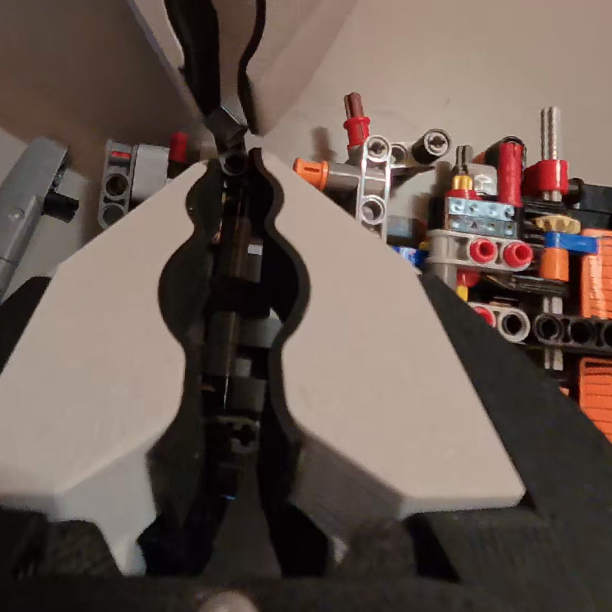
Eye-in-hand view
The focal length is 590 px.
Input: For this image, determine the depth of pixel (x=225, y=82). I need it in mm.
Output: Approximately 169 millimeters
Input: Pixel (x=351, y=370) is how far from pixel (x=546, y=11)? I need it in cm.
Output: Approximately 16.8 centimeters
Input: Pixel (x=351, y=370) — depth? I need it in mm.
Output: Approximately 82 millimeters
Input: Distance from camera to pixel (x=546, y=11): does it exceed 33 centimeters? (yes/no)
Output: No
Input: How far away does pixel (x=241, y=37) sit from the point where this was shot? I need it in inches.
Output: Approximately 6.7 inches
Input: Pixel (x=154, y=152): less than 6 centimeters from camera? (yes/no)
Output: No
